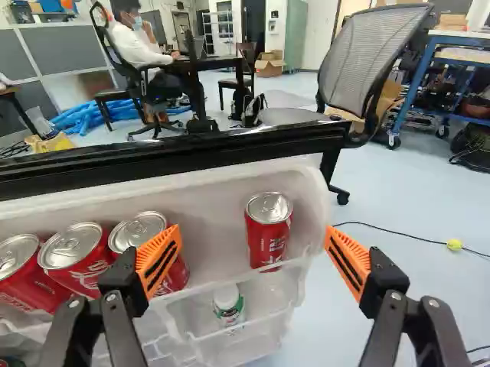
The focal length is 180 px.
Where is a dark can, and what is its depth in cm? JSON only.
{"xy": [133, 232], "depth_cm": 18.3}
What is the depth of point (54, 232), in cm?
18.5
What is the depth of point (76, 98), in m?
2.58
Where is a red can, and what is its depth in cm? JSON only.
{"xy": [269, 209], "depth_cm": 20.7}
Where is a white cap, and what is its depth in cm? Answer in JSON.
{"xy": [225, 298], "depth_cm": 29.2}
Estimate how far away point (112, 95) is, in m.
2.38
